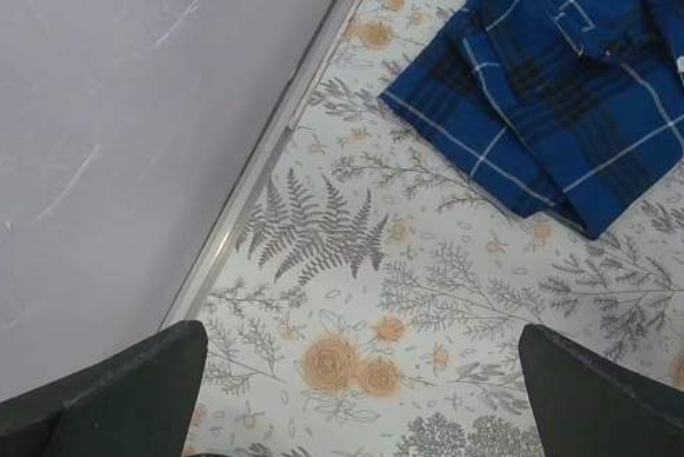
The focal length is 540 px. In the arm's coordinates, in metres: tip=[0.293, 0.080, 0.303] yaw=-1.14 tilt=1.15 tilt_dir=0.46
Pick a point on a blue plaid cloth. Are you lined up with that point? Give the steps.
Blue plaid cloth: at (566, 89)
Where the gripper would land if lowered straight down: (390, 392)
Offset right in the image: about 0.146 m
Offset up in the image: about 0.236 m
Image right, in the arm's axes = (cos(yaw), sin(yaw)) = (cos(-1.14), sin(-1.14)) = (0.418, -0.909)
Image up, in the arm's axes = (-sin(yaw), cos(yaw)) = (0.909, 0.418)
Move = offset right * image right + offset up * image up = 0.146 * (0.418, -0.909) + 0.236 * (0.909, 0.418) = (0.276, -0.034) m
Goal = tip + move = (0.293, 0.080) + (0.276, -0.034) = (0.569, 0.046) m
Distance to move = sqrt(0.276^2 + (-0.034)^2) = 0.278 m
Lined up (within 0.02 m)? 0.278 >= 0.02, so no
